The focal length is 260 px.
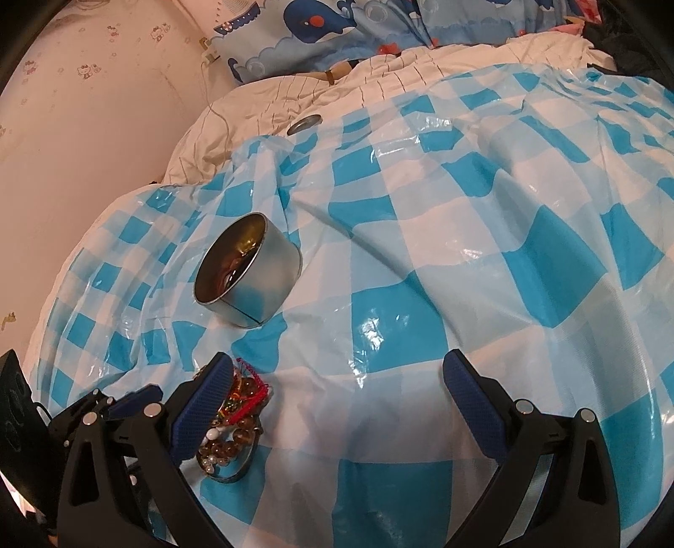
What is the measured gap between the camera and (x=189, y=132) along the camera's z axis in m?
0.717

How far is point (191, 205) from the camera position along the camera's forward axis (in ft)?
1.702

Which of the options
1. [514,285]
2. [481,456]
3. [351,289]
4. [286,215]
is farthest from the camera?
[286,215]

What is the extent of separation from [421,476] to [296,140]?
59.7 cm

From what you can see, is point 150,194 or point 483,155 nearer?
point 483,155

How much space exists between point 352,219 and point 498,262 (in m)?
0.121

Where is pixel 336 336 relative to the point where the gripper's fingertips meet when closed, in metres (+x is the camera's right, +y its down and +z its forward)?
(-0.003, -0.001, 0.038)

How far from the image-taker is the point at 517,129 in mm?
154

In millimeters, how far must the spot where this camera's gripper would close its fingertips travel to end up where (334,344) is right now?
36

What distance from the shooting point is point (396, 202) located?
0.215 meters

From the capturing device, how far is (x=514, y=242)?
0.458ft

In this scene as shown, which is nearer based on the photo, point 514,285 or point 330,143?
point 514,285

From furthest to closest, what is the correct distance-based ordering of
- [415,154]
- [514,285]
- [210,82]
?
[210,82]
[415,154]
[514,285]

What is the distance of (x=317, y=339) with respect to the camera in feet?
0.565

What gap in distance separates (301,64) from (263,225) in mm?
992

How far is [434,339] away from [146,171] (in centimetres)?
111.7

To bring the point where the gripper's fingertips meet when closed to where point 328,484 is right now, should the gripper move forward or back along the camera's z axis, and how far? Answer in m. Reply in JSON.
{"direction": "back", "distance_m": 0.026}

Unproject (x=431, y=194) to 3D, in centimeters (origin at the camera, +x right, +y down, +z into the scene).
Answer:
(7.5, -7.1, 19.4)

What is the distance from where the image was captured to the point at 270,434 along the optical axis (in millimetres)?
142

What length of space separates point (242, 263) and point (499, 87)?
46.0 centimetres

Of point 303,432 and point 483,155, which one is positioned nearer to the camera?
point 303,432

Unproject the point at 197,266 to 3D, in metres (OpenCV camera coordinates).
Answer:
(-0.183, -0.020, 0.301)

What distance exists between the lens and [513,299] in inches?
4.83

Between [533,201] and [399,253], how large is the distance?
0.098 metres

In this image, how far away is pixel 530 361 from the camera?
99 mm

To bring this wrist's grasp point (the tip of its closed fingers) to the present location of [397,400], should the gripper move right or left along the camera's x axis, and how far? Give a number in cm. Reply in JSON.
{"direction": "right", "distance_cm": 2.9}

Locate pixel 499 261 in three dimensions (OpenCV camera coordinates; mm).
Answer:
(99, -12, 138)
